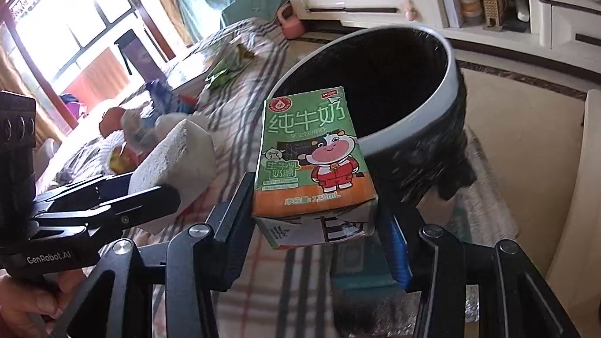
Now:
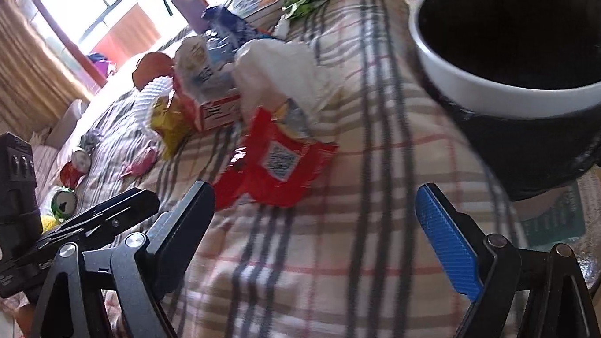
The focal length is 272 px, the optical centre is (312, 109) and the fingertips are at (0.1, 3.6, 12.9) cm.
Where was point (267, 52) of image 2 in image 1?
[172, 124]
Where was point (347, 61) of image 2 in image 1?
[232, 125]
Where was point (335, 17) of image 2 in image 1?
[238, 88]
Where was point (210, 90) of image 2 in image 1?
[145, 144]
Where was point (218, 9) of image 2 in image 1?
[155, 83]
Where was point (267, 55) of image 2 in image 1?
[172, 126]
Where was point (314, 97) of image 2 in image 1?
[204, 152]
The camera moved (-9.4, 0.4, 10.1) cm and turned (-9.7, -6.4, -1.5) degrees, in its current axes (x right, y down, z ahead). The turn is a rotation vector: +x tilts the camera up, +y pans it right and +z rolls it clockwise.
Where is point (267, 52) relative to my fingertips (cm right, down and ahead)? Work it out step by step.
Same point in image 1: (172, 124)
Lens distortion: too large to triangulate
Depth ≈ 18.6 cm
Right of the camera ≈ -3.2 cm
Down from the camera ≈ -4.0 cm
From the fingertips = (right, down, depth) − fingertips = (-3.2, -4.0, 18.6) − (0.1, 3.6, 12.9) = (-3.3, -7.6, 5.7) cm
Would the fingertips close on that exact spot? no
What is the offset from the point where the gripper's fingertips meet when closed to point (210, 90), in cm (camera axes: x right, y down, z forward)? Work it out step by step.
Same point in image 1: (145, 144)
Lens distortion: too large to triangulate
Depth ≈ 23.0 cm
Right of the camera ≈ -9.1 cm
Down from the camera ≈ -1.7 cm
From the fingertips = (right, down, depth) − fingertips = (-9.1, -1.7, 23.0) − (0.1, 3.6, 12.9) = (-9.2, -5.3, 10.1) cm
Would the fingertips close on that exact spot? no
